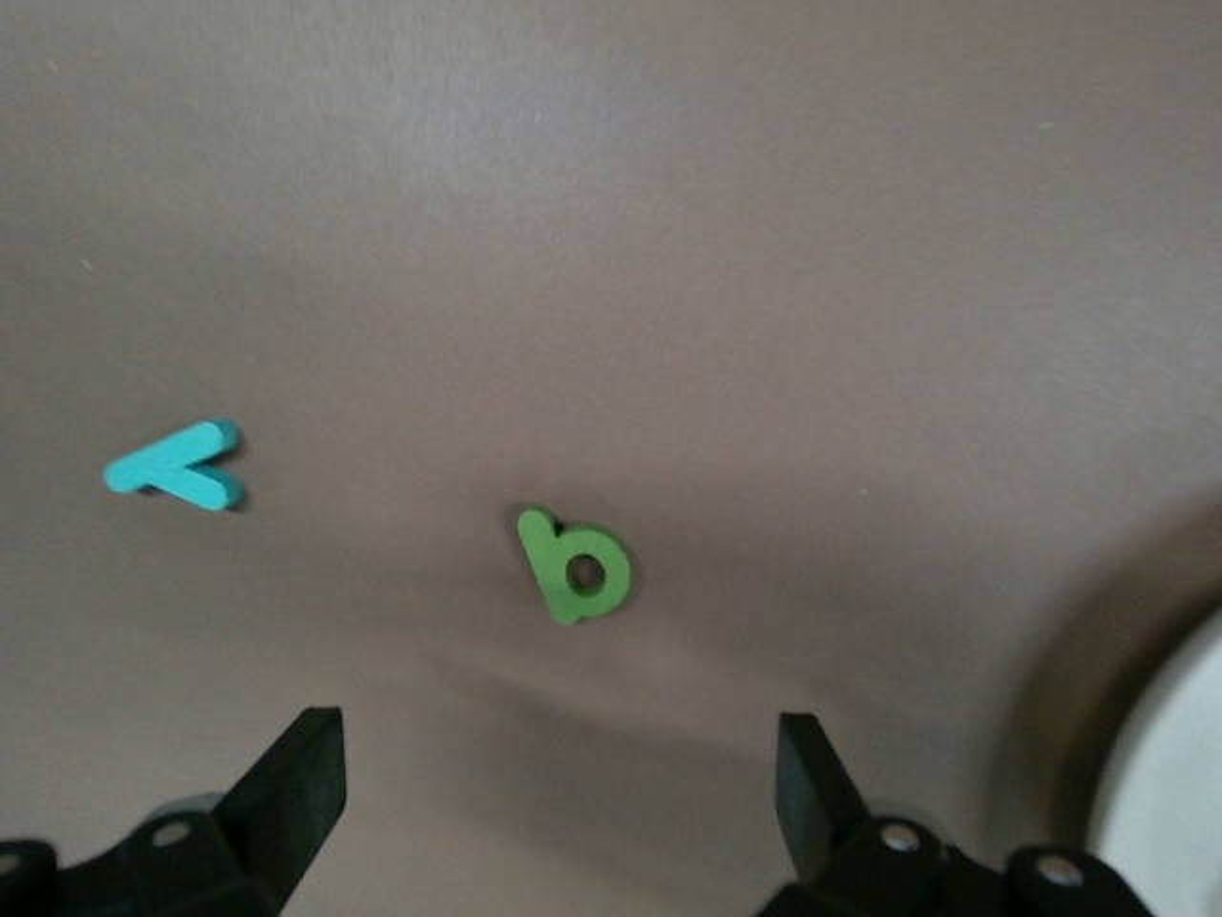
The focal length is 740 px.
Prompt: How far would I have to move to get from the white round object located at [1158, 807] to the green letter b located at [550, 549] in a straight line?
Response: Roughly 177 mm.

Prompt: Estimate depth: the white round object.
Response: Roughly 196 mm.

